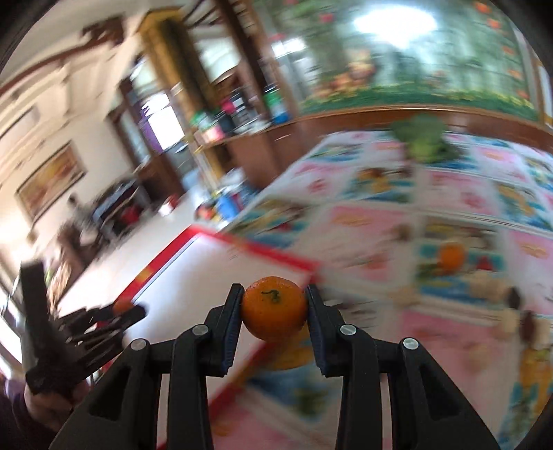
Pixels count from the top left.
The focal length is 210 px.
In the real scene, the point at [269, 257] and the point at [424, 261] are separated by 0.18 metres, point to point.
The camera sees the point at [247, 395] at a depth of 0.15 metres.
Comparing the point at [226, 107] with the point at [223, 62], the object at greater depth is the point at [223, 62].
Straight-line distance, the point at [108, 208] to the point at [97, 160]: 1.62 metres.
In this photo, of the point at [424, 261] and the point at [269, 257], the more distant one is the point at [269, 257].
